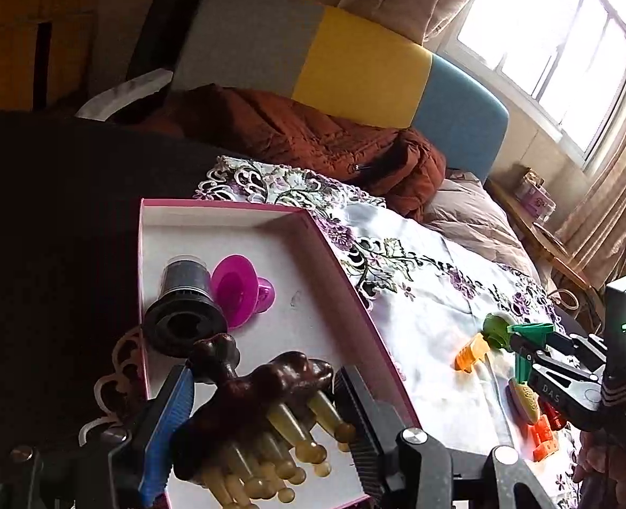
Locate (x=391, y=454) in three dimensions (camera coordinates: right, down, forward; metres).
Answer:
(0.021, 0.048, 0.069)

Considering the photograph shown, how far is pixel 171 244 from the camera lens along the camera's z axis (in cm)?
29.9

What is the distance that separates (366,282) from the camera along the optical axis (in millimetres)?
385

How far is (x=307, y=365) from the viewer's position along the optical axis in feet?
0.325

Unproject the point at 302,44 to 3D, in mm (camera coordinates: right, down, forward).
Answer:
(-8, -637, 850)

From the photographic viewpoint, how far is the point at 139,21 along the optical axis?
93.6 cm

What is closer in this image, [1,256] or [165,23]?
[1,256]

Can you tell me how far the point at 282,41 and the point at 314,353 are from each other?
0.930 m

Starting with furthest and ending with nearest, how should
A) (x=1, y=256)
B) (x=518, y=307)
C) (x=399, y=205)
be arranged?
(x=399, y=205) > (x=518, y=307) > (x=1, y=256)

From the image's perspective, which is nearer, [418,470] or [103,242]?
[418,470]

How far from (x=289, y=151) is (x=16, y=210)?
0.524 m

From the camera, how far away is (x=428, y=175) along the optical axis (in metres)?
0.795

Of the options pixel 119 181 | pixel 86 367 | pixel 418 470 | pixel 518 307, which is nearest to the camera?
pixel 418 470

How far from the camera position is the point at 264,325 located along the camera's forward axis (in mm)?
273

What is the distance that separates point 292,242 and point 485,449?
1.043ft

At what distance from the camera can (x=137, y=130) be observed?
46.0 cm

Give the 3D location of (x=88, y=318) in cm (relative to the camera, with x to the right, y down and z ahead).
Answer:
(-17.4, 4.8, 21.0)

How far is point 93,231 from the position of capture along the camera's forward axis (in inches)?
10.81

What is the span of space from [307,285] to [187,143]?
1.044 feet

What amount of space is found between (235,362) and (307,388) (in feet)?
0.126

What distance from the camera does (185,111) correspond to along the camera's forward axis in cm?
74.7

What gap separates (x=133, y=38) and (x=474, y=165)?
4.561 feet

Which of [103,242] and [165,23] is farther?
[165,23]
